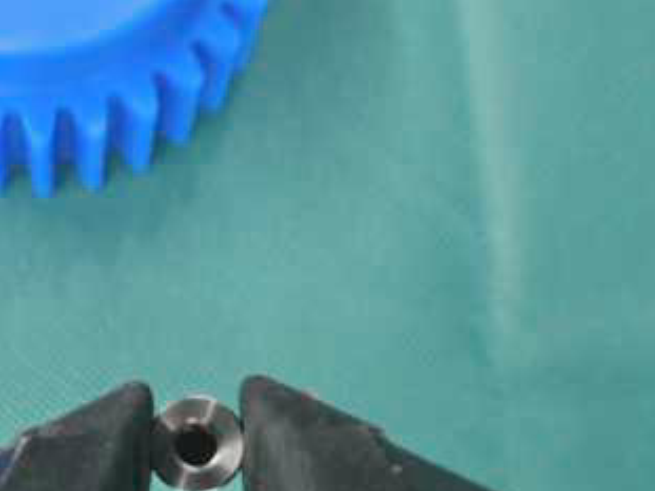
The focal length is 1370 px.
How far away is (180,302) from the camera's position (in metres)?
0.214

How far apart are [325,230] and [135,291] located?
0.032 meters

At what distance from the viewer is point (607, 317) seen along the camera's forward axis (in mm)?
224

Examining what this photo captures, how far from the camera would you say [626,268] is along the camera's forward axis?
22.6 centimetres

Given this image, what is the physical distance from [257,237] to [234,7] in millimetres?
39

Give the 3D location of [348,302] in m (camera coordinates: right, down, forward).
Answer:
(0.003, 0.009, 0.218)

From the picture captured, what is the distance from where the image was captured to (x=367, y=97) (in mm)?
226

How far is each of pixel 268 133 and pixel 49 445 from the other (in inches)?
4.26

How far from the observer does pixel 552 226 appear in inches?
8.89

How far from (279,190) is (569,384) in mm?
55

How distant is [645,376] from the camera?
0.732 feet

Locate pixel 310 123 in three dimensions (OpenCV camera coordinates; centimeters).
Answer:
(-0.3, -2.0, 22.3)

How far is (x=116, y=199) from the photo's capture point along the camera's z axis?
0.215 m

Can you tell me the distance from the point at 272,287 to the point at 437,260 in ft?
0.088

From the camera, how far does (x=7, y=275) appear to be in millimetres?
210

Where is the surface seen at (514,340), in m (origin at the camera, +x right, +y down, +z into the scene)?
(0.030, 0.015, 0.221)

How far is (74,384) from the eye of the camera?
20.8 centimetres

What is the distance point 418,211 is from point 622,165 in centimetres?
3.5
